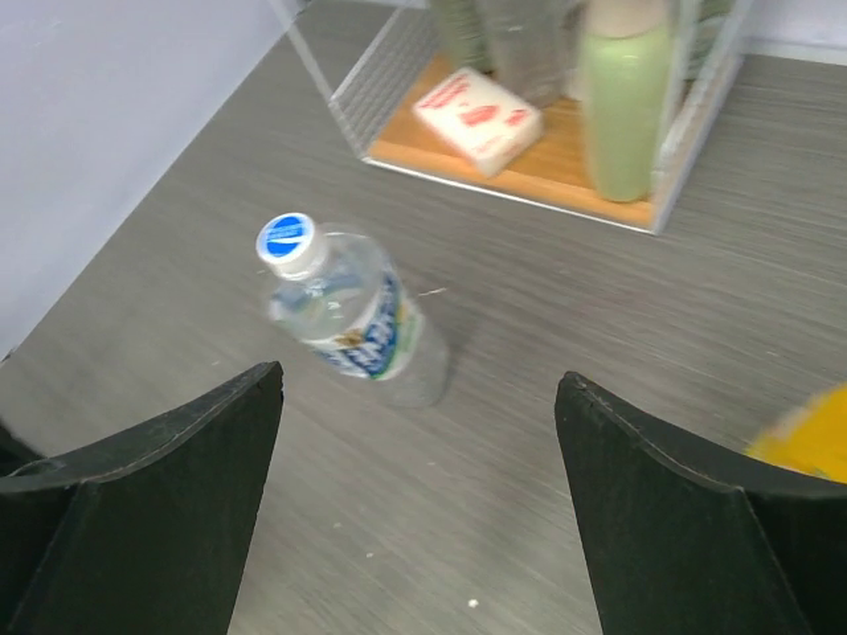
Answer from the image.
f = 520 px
Input: Would you disagree or agree that, from the camera's view, the blue-label Pocari Sweat bottle at column 339, row 298 is not on the gripper's left?
Output: disagree
Input: Were the pale green bottle at column 627, row 40 dragged directly toward the gripper, would it drift right or left in this view?
Output: left
Input: In the camera's view, which way would the blue-label Pocari Sweat bottle at column 339, row 298 need to slide to line up with the pale green bottle at column 627, row 40: right or left?
Output: right
